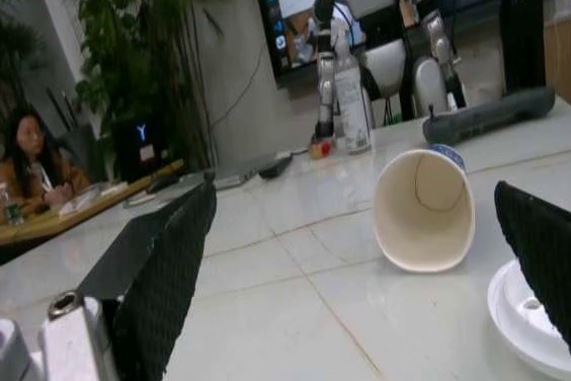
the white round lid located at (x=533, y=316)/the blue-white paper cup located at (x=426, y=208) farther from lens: the blue-white paper cup
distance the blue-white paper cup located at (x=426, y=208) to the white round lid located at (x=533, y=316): 117 mm
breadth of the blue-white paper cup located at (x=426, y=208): 87 mm
